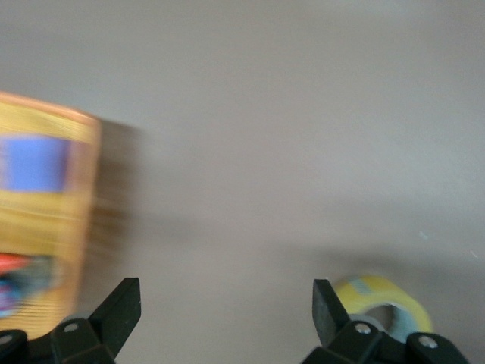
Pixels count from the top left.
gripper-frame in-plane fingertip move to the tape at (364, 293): 14.8 centimeters right / 7.8 centimeters down.
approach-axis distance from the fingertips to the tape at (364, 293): 16.7 centimeters.
